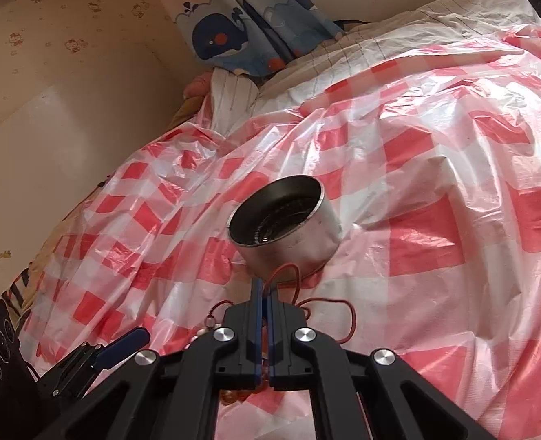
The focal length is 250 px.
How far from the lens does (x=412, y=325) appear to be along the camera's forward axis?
0.13 m

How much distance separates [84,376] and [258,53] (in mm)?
1036

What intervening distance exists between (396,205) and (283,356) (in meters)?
0.17

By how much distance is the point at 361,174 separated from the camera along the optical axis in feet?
0.85

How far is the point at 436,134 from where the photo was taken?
0.20m

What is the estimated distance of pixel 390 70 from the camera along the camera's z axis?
38.2 centimetres

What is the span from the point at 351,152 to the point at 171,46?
1.24m

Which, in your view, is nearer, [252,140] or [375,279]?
[375,279]

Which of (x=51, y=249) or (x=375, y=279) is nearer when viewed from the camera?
(x=375, y=279)

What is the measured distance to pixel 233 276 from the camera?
0.26m

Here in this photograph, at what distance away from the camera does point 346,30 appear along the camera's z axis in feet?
2.48

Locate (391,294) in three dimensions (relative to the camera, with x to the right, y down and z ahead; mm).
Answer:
(83, 50, 151)

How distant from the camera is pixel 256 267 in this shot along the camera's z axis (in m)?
0.22

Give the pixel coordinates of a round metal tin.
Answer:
[288, 224]

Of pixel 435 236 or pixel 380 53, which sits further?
pixel 380 53

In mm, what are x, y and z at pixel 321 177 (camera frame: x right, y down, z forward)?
(63, -53, 306)

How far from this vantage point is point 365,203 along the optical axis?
22.5 cm

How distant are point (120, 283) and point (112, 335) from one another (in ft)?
0.32

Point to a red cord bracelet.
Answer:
[321, 306]
